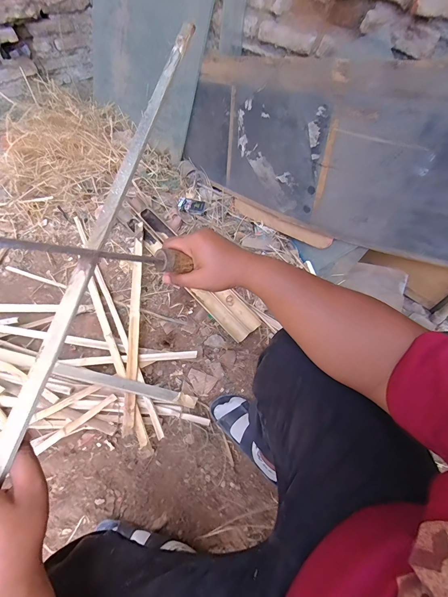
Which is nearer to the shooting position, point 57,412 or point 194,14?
point 57,412

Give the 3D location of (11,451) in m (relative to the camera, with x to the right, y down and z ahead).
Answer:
(-0.203, 0.146, 0.273)

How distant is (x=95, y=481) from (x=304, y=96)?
114.4 centimetres

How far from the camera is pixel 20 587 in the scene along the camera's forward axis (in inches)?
8.71

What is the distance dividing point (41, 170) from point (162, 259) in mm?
1195

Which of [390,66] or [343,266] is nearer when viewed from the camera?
[390,66]

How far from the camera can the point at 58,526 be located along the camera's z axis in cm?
64.0

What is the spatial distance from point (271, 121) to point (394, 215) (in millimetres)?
476

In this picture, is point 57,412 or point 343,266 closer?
point 57,412

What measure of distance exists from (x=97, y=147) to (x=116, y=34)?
0.550m

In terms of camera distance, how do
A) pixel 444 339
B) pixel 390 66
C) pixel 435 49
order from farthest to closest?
pixel 435 49
pixel 390 66
pixel 444 339

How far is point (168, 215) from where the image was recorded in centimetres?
113.9

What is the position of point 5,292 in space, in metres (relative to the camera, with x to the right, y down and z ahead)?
(-0.763, -0.020, 0.999)

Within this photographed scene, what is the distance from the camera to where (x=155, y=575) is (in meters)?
0.318

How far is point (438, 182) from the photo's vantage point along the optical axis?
0.701m

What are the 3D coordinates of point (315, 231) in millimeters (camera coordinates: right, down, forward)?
(307, -225, 960)

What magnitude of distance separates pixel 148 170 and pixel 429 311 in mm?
1237

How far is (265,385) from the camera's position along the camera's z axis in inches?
16.83

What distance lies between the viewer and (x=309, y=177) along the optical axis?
2.887 ft

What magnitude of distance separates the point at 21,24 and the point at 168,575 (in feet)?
7.135

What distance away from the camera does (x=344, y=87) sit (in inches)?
28.40

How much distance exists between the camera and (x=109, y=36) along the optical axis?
135.0 centimetres

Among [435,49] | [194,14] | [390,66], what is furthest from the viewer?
[194,14]
